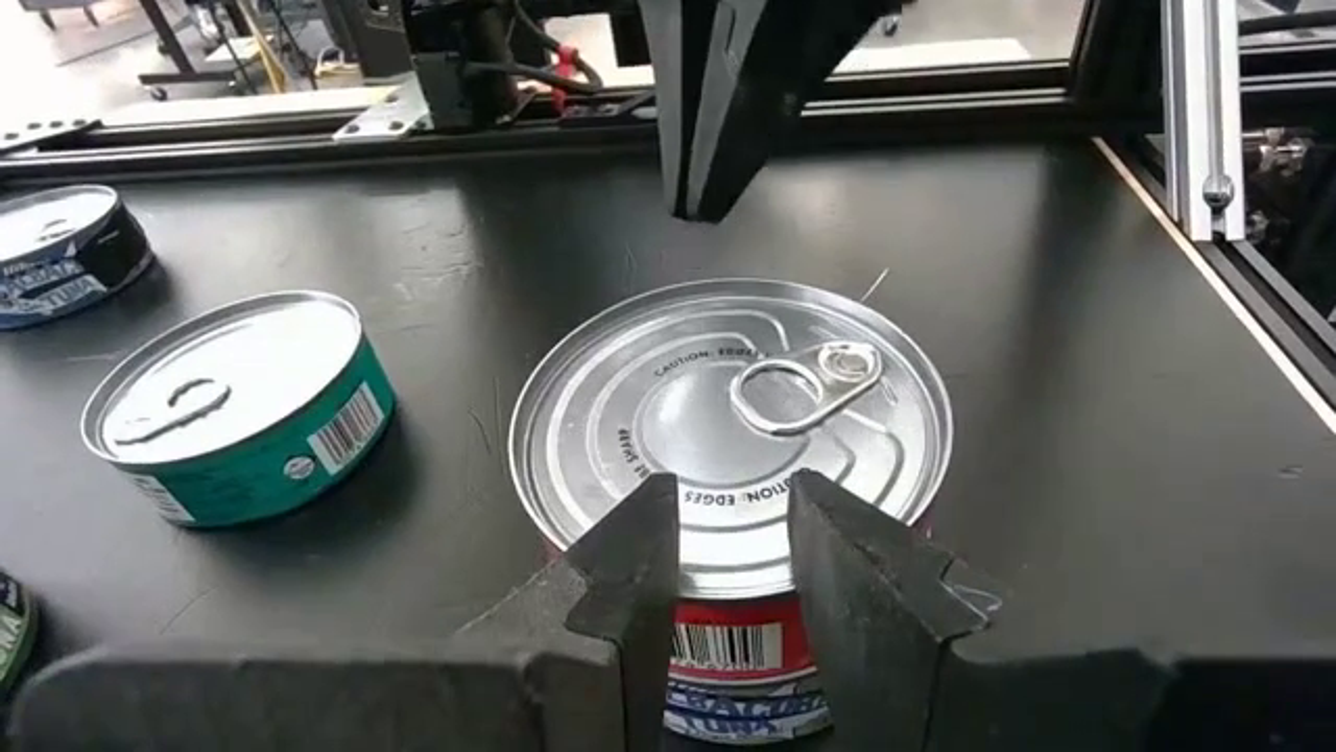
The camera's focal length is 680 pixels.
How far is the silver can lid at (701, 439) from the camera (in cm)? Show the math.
Real span ~ 8.4 cm
Edges: (510, 439), (950, 439)
Span in the image = 950 - 510 = 440 px
Distance = focal length * real span / span in the image = 680 * 8.4 / 440 = 13.0 cm
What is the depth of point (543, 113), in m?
0.437
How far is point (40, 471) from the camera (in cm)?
24.1
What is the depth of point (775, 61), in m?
0.170
